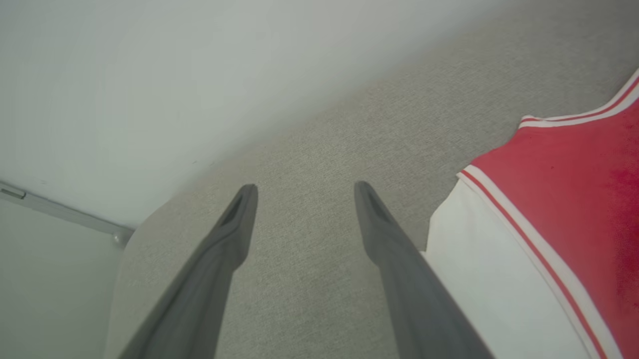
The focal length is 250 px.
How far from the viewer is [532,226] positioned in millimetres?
190

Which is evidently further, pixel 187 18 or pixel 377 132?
pixel 187 18

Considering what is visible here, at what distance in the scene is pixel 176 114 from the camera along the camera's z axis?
0.447 meters

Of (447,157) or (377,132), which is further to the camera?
(377,132)

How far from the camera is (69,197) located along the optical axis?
0.494 metres

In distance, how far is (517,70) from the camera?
0.928 ft

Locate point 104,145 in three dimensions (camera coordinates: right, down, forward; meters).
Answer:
(-0.403, -0.045, 0.443)

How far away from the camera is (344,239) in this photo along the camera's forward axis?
0.242 m

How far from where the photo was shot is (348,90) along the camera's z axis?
521 mm

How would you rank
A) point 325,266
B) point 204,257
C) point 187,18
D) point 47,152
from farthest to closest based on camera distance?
point 47,152, point 187,18, point 325,266, point 204,257

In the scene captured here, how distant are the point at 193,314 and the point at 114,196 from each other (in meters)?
0.640

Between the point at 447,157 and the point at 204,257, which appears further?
the point at 447,157

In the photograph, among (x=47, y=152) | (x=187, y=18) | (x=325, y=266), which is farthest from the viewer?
(x=47, y=152)

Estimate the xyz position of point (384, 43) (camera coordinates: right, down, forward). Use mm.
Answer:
(125, -247, 472)

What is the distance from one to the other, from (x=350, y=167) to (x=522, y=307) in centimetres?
19.3

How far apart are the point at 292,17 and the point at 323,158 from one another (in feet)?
0.818

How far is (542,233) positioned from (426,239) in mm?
87

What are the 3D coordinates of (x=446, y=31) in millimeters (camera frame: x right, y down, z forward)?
(260, -285, 494)

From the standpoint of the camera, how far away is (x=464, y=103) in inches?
11.12

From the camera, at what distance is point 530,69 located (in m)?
0.277

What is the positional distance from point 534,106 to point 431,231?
0.176m

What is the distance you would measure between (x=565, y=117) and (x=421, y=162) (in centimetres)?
14.2

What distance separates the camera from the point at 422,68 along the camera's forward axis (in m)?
0.353
